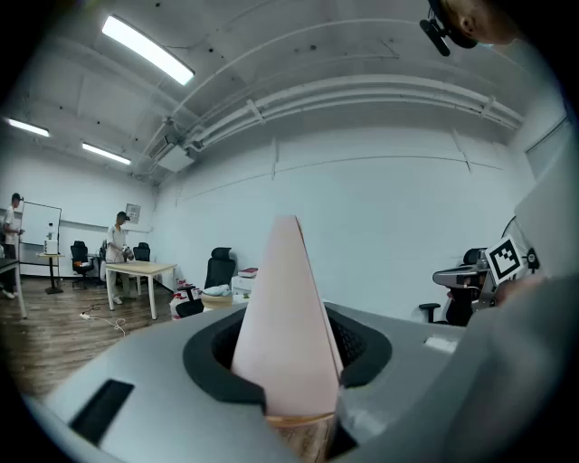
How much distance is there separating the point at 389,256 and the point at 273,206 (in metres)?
1.366

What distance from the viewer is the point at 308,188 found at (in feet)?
4.908

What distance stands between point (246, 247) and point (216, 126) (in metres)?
1.747

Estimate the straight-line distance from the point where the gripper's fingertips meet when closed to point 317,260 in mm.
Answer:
1323

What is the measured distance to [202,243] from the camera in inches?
84.48

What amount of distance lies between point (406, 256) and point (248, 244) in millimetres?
1780

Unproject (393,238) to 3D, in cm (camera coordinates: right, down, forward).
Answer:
(99.3, 5.4, 111.0)

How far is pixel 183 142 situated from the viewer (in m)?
1.888

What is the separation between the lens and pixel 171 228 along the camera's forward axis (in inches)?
107.91

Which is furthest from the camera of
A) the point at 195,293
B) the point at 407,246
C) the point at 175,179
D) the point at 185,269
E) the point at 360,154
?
the point at 175,179

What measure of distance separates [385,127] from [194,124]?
9.695ft

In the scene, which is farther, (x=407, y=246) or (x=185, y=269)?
(x=185, y=269)

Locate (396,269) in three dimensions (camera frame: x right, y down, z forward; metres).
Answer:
(1.021, 0.352, 1.066)

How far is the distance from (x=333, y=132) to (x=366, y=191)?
0.899 metres

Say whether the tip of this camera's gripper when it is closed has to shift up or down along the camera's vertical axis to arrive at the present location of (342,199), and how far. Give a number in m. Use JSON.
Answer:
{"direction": "up", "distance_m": 0.398}

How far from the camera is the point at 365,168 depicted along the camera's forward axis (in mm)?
1261

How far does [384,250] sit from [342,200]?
2.101 ft

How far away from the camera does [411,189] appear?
1062mm

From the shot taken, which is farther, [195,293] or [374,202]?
[195,293]

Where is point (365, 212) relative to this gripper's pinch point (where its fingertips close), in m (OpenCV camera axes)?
(0.749, -0.248, 1.127)

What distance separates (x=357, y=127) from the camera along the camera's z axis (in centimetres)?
133.0

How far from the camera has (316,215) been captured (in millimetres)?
1432

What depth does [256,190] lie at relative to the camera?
1.782 meters

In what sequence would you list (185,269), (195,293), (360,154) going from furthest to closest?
(185,269) > (195,293) > (360,154)

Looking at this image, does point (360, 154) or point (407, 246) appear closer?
point (407, 246)

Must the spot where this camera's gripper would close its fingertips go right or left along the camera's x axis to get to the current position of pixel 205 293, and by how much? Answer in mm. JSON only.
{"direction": "left", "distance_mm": 562}

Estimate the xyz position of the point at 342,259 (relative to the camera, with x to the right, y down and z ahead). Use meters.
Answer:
(0.534, 0.261, 1.282)
